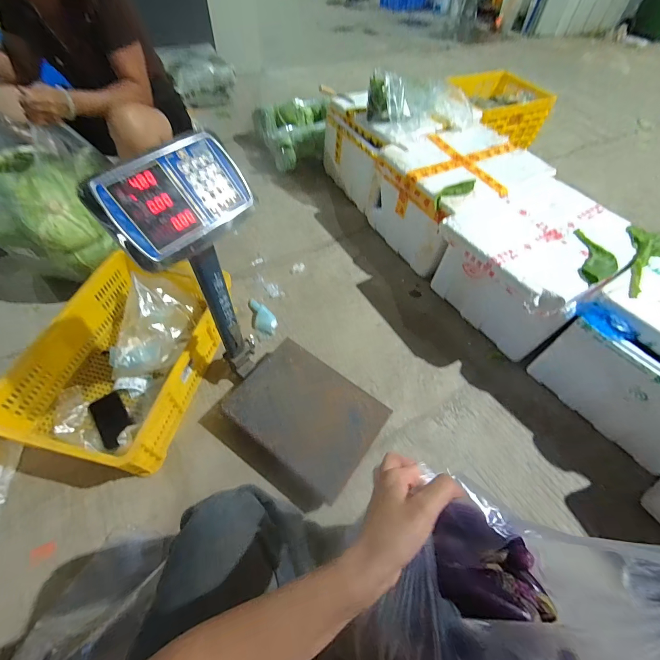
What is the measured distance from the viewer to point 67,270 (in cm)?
102.4

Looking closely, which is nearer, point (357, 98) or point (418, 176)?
point (418, 176)

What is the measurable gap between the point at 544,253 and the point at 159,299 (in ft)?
4.091

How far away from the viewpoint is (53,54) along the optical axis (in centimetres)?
96.7

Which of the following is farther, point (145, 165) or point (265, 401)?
point (265, 401)

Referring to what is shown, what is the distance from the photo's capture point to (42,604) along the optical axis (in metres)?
0.720

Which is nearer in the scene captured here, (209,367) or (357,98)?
(209,367)

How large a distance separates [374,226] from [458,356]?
2.359 feet

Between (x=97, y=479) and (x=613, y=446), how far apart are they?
151.6cm

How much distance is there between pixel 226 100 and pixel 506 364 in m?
2.419

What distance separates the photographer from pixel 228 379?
1.051 m

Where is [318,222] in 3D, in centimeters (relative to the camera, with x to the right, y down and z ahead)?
(-5.8, -52.1, 155.5)

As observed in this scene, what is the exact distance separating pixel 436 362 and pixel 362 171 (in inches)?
38.68

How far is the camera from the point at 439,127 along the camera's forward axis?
1468 millimetres

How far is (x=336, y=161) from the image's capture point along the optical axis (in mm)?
1634

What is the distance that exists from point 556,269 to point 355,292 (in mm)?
674

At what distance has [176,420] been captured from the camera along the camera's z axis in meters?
0.923

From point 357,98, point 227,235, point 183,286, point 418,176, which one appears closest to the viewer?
point 183,286

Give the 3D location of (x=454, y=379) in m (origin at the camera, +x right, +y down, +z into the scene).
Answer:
(0.430, 0.172, 1.109)

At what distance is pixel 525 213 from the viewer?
1.148m

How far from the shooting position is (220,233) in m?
1.352

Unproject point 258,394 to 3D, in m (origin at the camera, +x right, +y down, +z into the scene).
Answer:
(-0.205, 0.185, 0.918)

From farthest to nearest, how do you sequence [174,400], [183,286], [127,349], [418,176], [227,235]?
[227,235]
[418,176]
[183,286]
[127,349]
[174,400]
